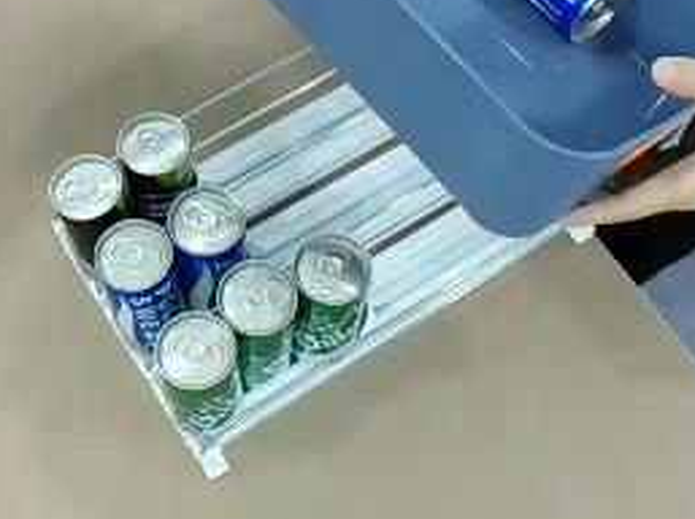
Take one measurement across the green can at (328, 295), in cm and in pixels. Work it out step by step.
Physical span ~ 4.3 cm
Edge pixels: (298, 295), (366, 295)
Span in pixels = 366 - 298 = 68 px
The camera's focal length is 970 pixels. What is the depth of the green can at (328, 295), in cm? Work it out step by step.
Depth = focal length * physical span / span in pixels = 970 * 4.3 / 68 = 61.3 cm
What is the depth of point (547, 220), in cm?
53.0
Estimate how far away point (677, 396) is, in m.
0.745
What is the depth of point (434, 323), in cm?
76.4
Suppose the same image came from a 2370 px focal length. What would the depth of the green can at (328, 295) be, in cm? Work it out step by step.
Depth = focal length * physical span / span in pixels = 2370 * 4.3 / 68 = 149.9 cm
